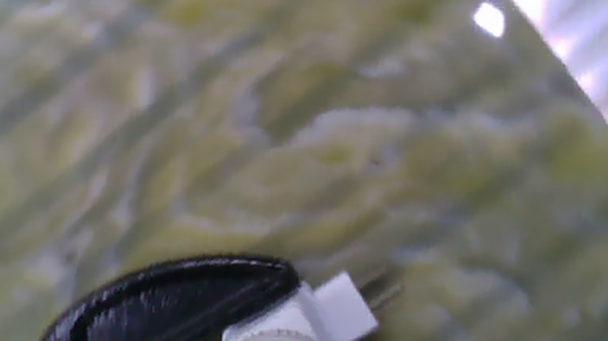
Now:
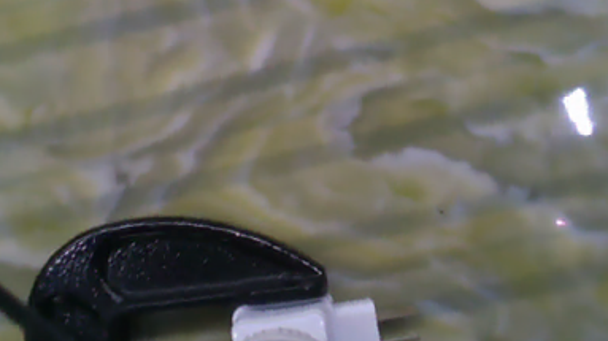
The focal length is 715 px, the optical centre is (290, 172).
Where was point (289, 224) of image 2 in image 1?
[239, 234]
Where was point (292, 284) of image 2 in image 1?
[264, 288]
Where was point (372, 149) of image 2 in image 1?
[286, 132]
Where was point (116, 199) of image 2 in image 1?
[73, 278]
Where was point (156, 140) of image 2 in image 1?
[84, 210]
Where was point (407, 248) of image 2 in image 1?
[356, 209]
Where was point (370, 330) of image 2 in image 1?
[354, 302]
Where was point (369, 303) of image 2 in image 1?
[343, 276]
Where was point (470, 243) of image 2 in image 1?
[412, 179]
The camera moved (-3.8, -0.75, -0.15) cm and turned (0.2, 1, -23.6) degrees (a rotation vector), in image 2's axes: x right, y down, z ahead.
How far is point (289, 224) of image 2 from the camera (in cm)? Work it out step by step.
Same point in image 1: (239, 234)
Lens distortion: small
Without the rotation = (239, 234) rotated by (-0.2, -1, 23.6) degrees = (206, 208)
Disparity in x = 206 − 289 = -83 px
Pixels from centre = 206 − 290 = -84 px
Depth = (focal length × move right − pixels from centre × move ahead) / disparity = (715 × (-3.8) − (-84) × (-0.15)) / (-83) = (-2717 − 12.6) / (-83) = -2729.6 / (-83) = 32.9 cm
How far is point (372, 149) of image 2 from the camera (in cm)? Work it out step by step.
Same point in image 1: (286, 132)
Lens distortion: small
Without the rotation = (286, 132) rotated by (-0.2, -1, 23.6) degrees = (290, 134)
Disparity in x = 290 − 372 = -82 px
Pixels from centre = 290 − 290 = 0 px
Depth = (focal length × move right − pixels from centre × move ahead) / disparity = (715 × (-3.8) − 0 × (-0.15)) / (-82) = (-2717 − 0) / (-82) = -2717 / (-82) = 33.1 cm
